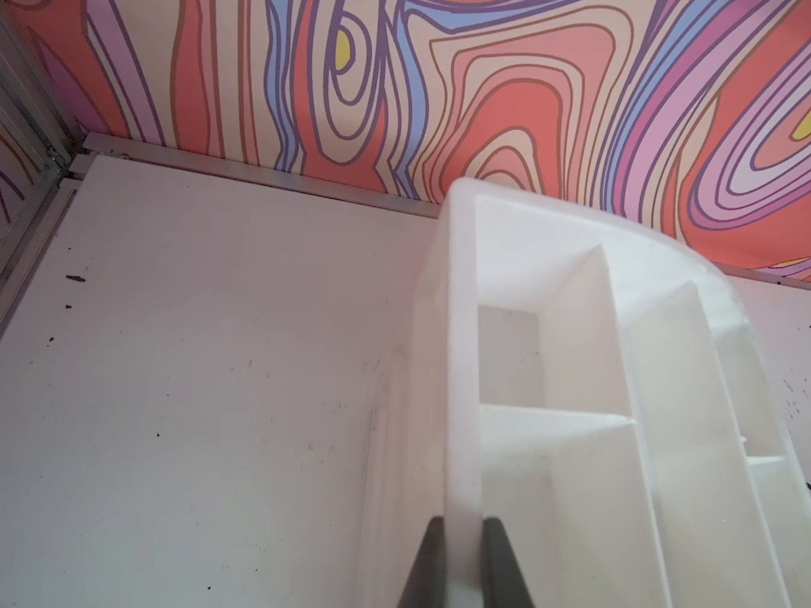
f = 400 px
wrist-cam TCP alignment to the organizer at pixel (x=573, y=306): right by 4.5 centimeters, up by 1.8 centimeters
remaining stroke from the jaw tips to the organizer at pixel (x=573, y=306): 8.5 centimeters
